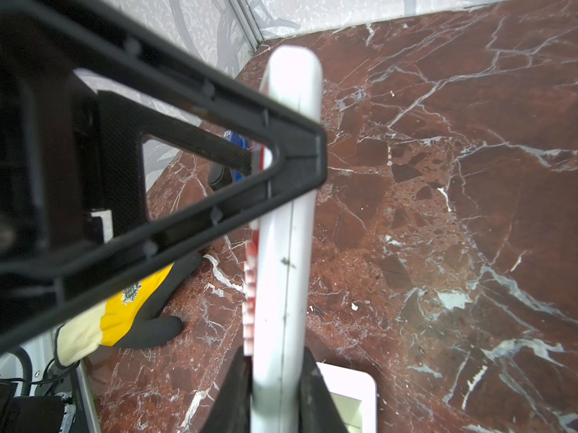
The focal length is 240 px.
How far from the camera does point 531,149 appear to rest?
24.1 cm

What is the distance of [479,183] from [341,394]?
0.215 metres

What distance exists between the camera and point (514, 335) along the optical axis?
0.186 metres

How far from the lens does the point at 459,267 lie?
0.218 metres

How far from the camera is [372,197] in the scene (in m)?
0.282

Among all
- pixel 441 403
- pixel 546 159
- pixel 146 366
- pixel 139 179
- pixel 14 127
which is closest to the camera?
pixel 14 127

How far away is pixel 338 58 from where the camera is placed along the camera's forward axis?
1.440ft

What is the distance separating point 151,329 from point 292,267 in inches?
12.35

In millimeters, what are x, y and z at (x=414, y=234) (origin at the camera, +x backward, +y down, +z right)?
(-246, 16, 119)

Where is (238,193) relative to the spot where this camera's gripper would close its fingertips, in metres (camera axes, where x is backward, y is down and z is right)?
(0.036, -0.056, -0.003)

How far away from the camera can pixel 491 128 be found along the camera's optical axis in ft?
0.870

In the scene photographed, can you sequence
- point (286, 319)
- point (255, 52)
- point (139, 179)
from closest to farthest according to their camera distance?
point (286, 319)
point (139, 179)
point (255, 52)

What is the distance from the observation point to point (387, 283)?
234 millimetres

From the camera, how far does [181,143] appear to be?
107mm

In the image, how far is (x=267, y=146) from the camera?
63 mm

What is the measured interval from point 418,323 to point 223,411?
0.643ft

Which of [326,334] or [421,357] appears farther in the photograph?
[326,334]

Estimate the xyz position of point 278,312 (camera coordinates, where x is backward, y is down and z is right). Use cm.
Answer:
(-7.2, 2.7, -0.3)

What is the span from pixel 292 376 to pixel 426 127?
30.7 cm

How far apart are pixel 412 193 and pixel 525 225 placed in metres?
0.087

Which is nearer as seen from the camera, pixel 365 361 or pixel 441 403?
pixel 441 403

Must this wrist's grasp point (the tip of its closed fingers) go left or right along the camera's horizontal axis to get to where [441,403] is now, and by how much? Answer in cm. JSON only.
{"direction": "right", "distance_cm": 11.7}

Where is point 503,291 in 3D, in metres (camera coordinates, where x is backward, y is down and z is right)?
(-0.200, 0.054, 0.162)

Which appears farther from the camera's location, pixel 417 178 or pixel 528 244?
pixel 417 178

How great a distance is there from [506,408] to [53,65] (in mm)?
267

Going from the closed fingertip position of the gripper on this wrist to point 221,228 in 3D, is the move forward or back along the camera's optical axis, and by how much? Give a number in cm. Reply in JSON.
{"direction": "back", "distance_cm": 3.8}

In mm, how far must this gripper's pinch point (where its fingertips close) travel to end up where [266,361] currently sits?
22
